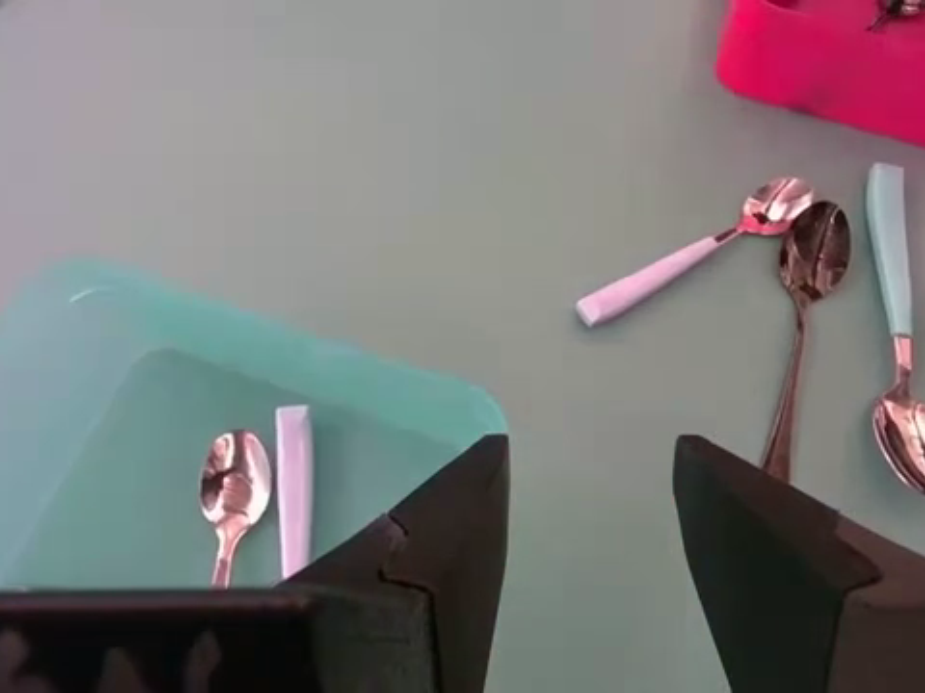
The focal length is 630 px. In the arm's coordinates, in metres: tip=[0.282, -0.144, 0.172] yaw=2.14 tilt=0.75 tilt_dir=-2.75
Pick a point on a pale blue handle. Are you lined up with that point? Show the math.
Pale blue handle: pixel (885, 185)
Where the gripper would land if lowered straight down: (499, 549)
Offset right in the image ≈ 0.216 m
Offset up in the image ≈ 0.201 m
Image right, in the arm's axes = (cos(yaw), sin(yaw)) = (cos(2.14), sin(2.14)) = (-0.539, 0.842)
Image up, in the arm's axes = (-sin(yaw), cos(yaw)) = (-0.842, -0.539)
Move = offset right × image right + offset up × image up = 0.216 × (-0.539, 0.842) + 0.201 × (-0.842, -0.539) = (-0.286, 0.074) m
New position = tip + move = (0.282, -0.144) + (-0.286, 0.074) = (-0.004, -0.070) m
Distance to move = √((-0.286)² + 0.074²) = 0.295 m
Lined up (within 0.02 m)? 0.295 ≥ 0.02, so no
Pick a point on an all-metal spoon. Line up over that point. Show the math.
All-metal spoon: pixel (234, 491)
Where the gripper would land if lowered straight down: (499, 549)
Offset right in the image ≈ -0.113 m
Offset up in the image ≈ 0.022 m
Image right, in the arm's axes = (cos(yaw), sin(yaw)) = (cos(2.14), sin(2.14)) = (-0.539, 0.842)
Image up, in the arm's axes = (-sin(yaw), cos(yaw)) = (-0.842, -0.539)
Move = offset right × image right + offset up × image up = -0.113 × (-0.539, 0.842) + 0.022 × (-0.842, -0.539) = (0.042, -0.107) m
New position = tip + move = (0.282, -0.144) + (0.042, -0.107) = (0.324, -0.251) m
Distance to move = √(0.042² + (-0.107)²) = 0.115 m
Lined up before the move (within 0.02 m)? 0.115 ≥ 0.02, so no
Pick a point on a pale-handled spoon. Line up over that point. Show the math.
Pale-handled spoon: pixel (910, 434)
Where the gripper would land if lowered straight down: (499, 549)
Offset right in the image ≈ 0.197 m
Offset up in the image ≈ 0.053 m
Image right, in the arm's axes = (cos(yaw), sin(yaw)) = (cos(2.14), sin(2.14)) = (-0.539, 0.842)
Image up, in the arm's axes = (-sin(yaw), cos(yaw)) = (-0.842, -0.539)
Move = offset right × image right + offset up × image up = 0.197 × (-0.539, 0.842) + 0.053 × (-0.842, -0.539) = (-0.151, 0.137) m
New position = tip + move = (0.282, -0.144) + (-0.151, 0.137) = (0.131, -0.007) m
Distance to move = √((-0.151)² + 0.137²) = 0.204 m
Lined up before the move (within 0.02 m)? 0.204 ≥ 0.02, so no
